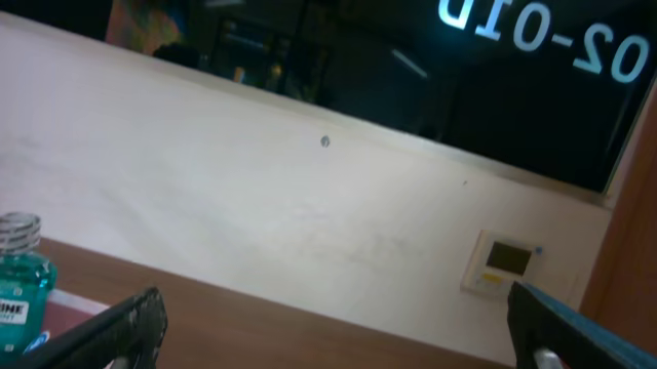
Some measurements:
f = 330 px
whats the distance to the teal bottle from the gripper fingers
about 37.9cm
